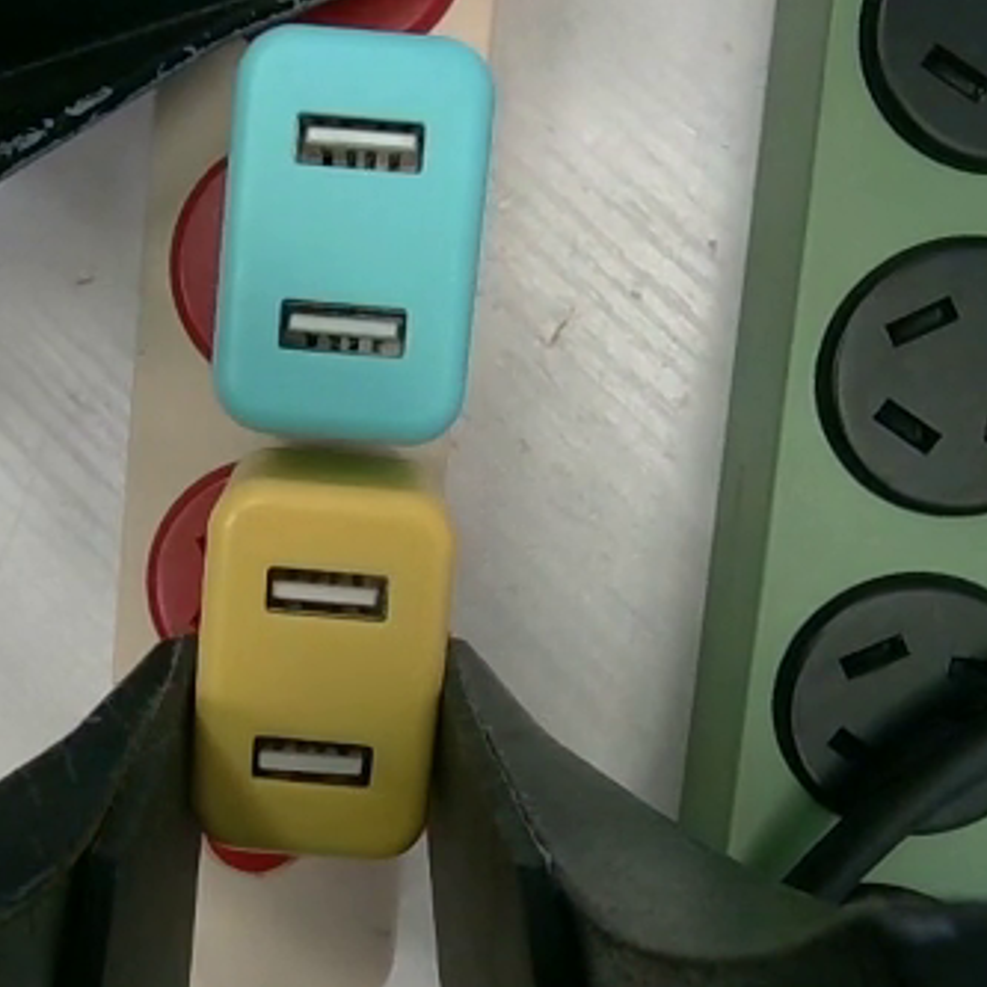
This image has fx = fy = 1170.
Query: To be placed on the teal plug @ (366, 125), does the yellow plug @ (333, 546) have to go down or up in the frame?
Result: up
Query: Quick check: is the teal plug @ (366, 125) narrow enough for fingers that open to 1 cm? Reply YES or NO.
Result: NO
